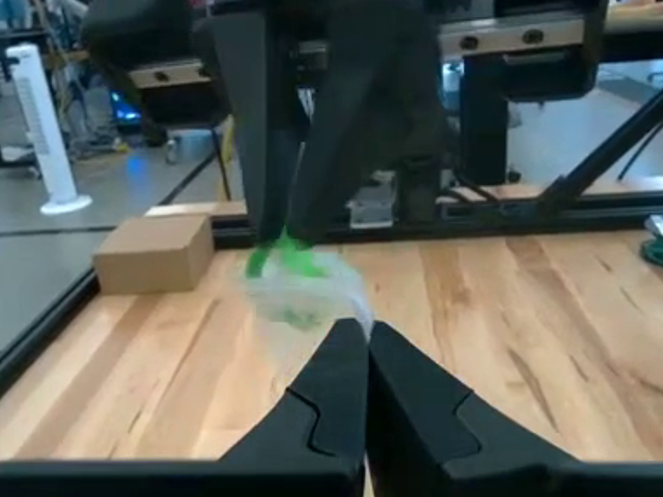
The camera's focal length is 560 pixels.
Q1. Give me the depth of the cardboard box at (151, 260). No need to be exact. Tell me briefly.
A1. The camera is separated from the cardboard box at (151, 260) by 60 cm.

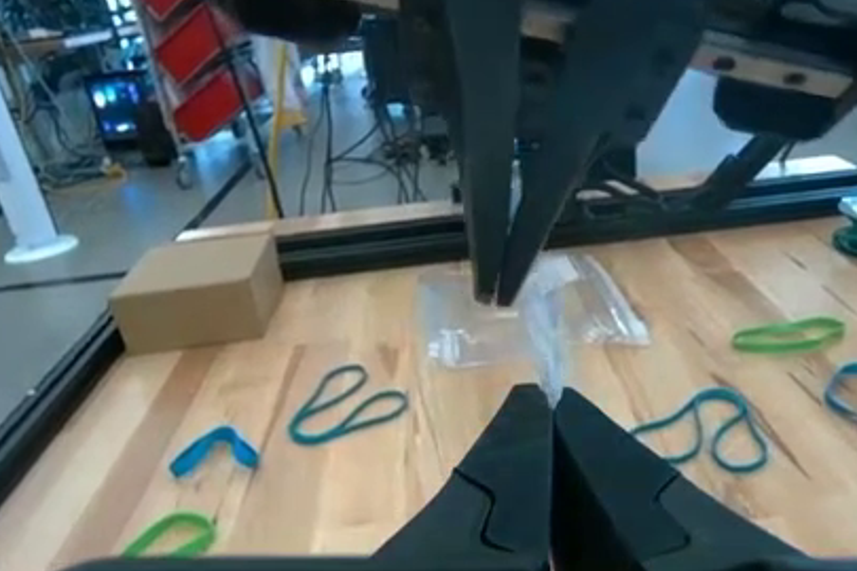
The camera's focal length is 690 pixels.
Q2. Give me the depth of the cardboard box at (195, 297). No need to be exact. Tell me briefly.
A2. The camera is separated from the cardboard box at (195, 297) by 51 cm.

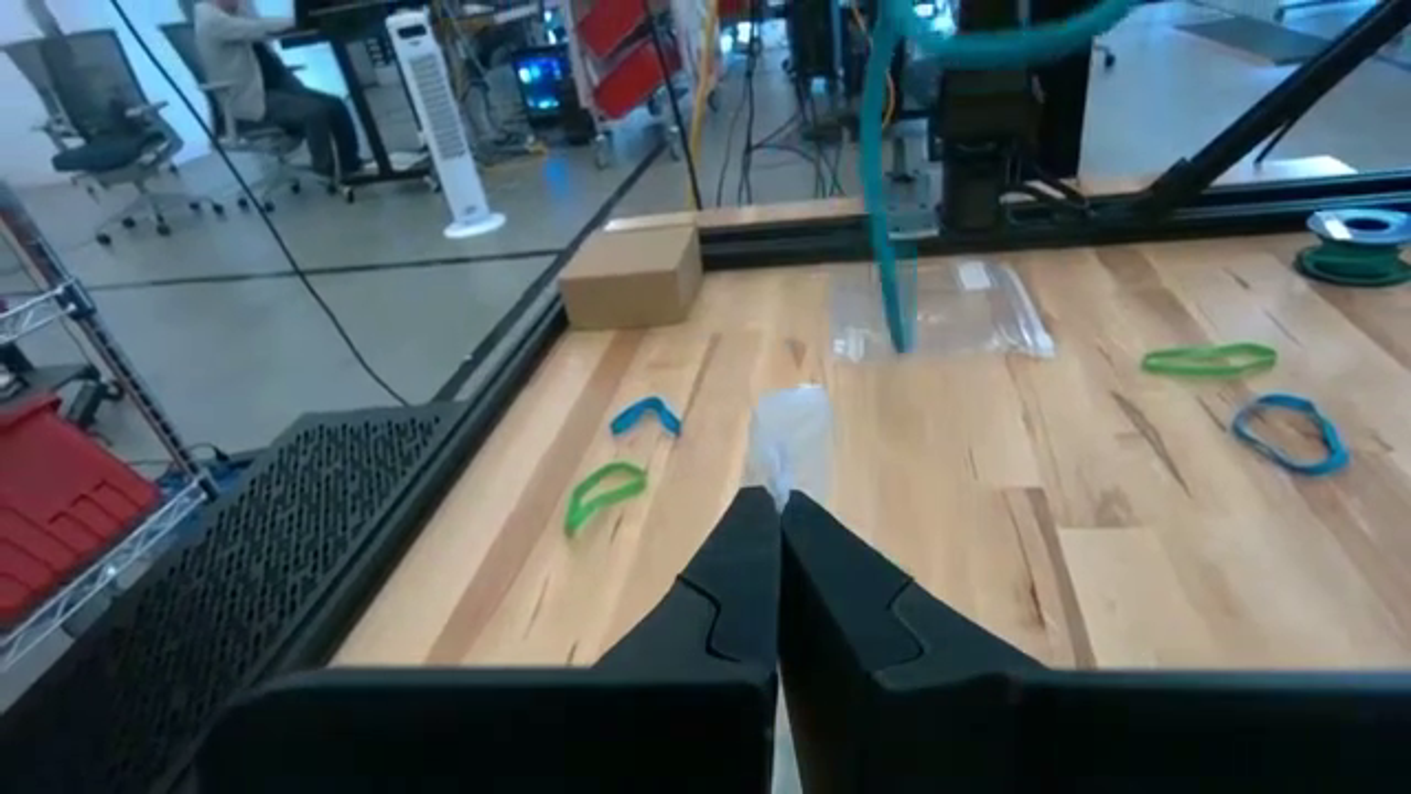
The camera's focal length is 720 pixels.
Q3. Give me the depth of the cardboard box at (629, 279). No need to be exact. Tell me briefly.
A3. The camera is separated from the cardboard box at (629, 279) by 60 cm.

